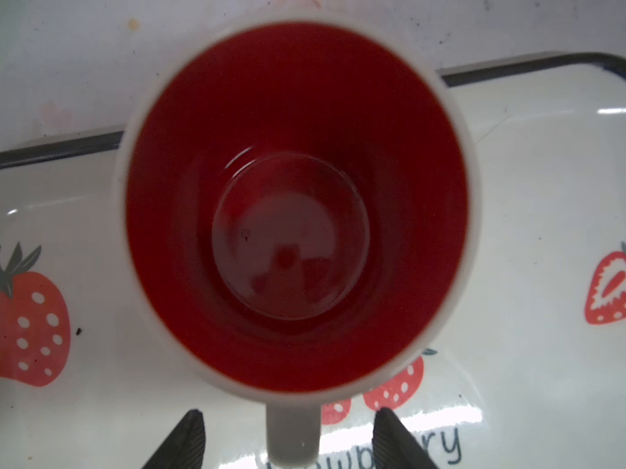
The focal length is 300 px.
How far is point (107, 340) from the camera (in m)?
0.14
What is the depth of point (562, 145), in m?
0.15
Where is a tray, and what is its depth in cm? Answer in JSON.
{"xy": [564, 407], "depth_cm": 14.9}
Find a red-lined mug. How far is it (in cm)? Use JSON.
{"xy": [297, 197], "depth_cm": 14.1}
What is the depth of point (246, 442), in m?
0.14
